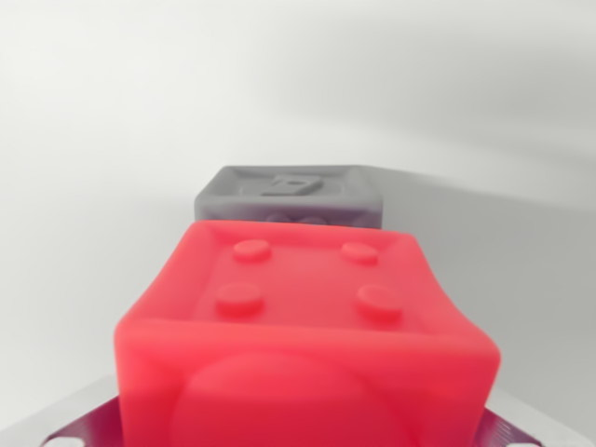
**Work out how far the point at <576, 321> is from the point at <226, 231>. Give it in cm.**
16.6 centimetres

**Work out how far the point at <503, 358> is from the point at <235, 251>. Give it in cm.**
16.2 centimetres

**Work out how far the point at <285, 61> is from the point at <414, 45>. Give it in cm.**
4.6 centimetres

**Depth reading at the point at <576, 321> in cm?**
19.7 centimetres

